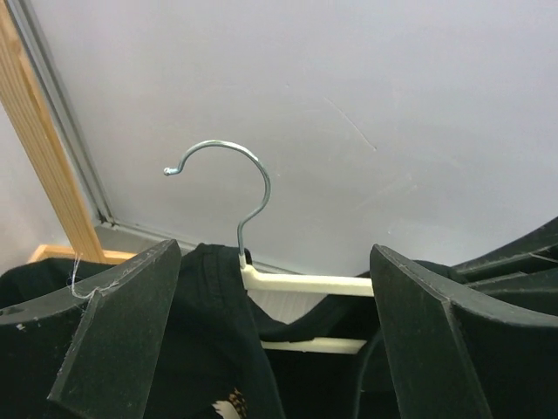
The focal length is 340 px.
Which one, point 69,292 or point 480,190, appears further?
point 480,190

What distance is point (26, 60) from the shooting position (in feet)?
1.30

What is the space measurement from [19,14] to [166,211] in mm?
430

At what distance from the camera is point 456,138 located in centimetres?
48.8

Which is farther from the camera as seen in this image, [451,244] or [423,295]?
[451,244]

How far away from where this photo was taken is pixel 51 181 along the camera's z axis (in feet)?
1.68

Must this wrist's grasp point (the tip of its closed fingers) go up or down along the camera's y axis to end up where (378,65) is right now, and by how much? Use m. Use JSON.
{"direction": "up", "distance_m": 0.211}

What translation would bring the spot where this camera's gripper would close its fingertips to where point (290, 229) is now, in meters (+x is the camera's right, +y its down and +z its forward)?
(0.026, 0.021, 0.562)

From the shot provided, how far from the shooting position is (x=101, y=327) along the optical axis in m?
0.08

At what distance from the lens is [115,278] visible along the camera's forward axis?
0.325 ft

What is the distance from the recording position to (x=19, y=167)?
0.61 m

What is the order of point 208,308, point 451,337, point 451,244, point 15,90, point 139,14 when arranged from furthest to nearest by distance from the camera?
point 451,244 → point 139,14 → point 15,90 → point 208,308 → point 451,337

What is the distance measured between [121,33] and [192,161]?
0.782 feet

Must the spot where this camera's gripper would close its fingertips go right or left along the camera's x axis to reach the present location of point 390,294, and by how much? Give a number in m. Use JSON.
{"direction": "right", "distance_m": 0.042}

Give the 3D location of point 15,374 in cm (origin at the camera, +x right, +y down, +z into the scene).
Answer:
(-4.5, 2.8, 5.8)

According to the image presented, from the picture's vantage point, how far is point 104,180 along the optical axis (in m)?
0.78

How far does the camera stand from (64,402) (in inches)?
2.86

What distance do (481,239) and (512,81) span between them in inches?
10.99

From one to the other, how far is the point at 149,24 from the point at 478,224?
2.021 feet

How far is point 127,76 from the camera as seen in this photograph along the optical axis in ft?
1.89

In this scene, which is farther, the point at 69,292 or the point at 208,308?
the point at 208,308

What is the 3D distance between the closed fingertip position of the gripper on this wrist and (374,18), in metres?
0.39

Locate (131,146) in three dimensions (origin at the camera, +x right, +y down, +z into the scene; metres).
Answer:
(-0.298, -0.130, 0.684)

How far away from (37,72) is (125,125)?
0.16 meters

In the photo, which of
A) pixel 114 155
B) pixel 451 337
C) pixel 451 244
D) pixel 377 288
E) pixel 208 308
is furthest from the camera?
pixel 114 155

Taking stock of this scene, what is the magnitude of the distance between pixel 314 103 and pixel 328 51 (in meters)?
0.08

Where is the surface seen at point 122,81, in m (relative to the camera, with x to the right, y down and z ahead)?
(-0.272, -0.224, 0.587)
